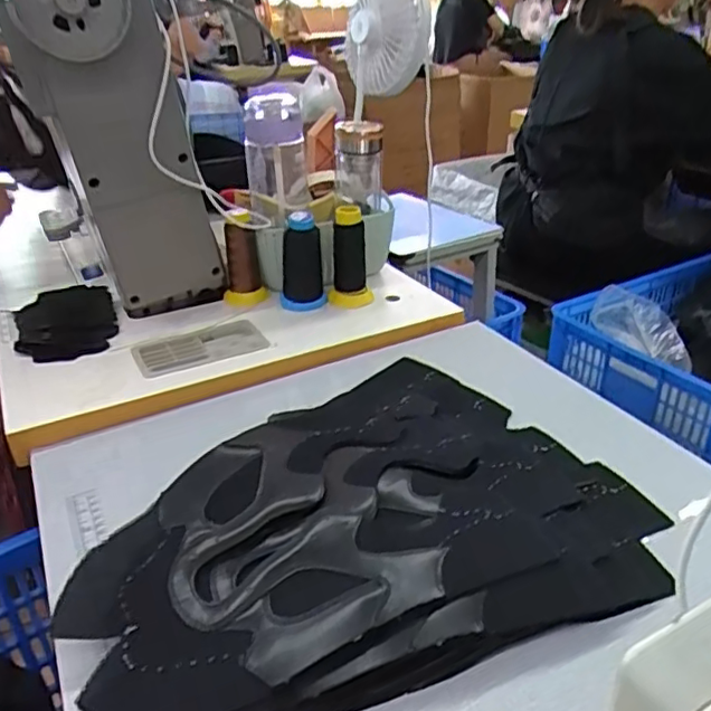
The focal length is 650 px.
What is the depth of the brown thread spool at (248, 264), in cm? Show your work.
Opposite edges: (245, 209), (244, 307)
True size: about 12.9 cm
Size in the image = sqrt((245 - 244)^2 + (307 - 209)^2) = 98 px
Distance from the camera = focal length * true size / size in the image = 650 * 12.9 / 98 = 85.6 cm
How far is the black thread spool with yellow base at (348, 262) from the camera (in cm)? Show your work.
Opposite edges: (351, 203), (351, 308)
True size: about 13.3 cm
Size in the image = 308 - 203 = 105 px
Distance from the camera = focal length * true size / size in the image = 650 * 13.3 / 105 = 82.3 cm
